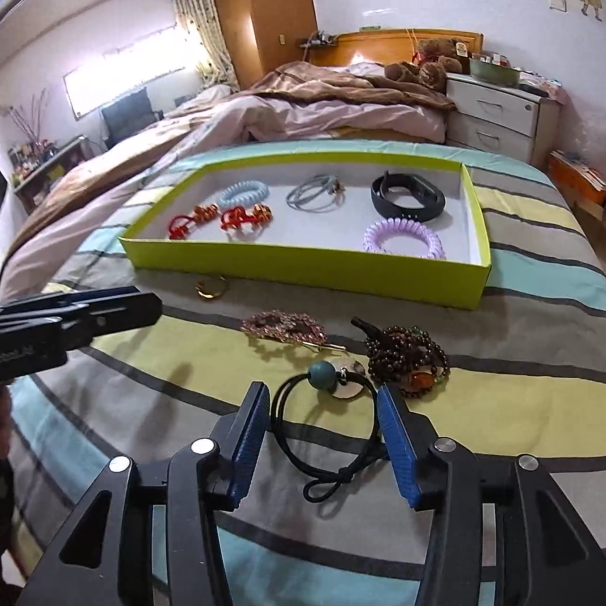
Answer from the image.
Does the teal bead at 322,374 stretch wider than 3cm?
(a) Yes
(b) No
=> b
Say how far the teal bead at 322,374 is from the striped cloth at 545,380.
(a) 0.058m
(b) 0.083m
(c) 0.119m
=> c
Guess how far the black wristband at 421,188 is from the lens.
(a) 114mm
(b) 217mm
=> b
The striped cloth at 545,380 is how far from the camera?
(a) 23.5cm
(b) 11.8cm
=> b
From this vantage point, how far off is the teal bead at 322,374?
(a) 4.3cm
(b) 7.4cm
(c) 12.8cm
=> c
